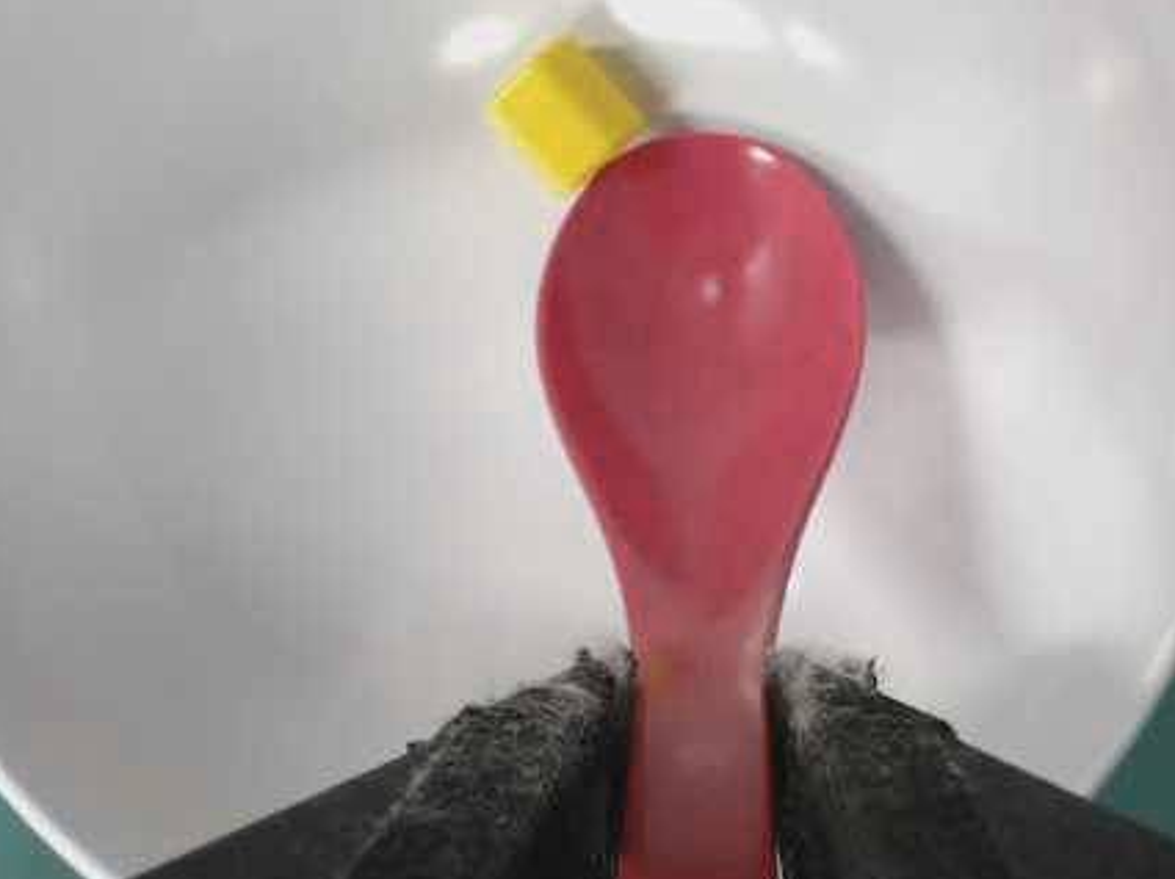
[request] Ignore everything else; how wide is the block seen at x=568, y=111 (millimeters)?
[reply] Probably around 14 millimeters.
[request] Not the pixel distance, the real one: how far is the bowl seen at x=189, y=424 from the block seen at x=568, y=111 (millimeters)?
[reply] They're about 61 millimeters apart.
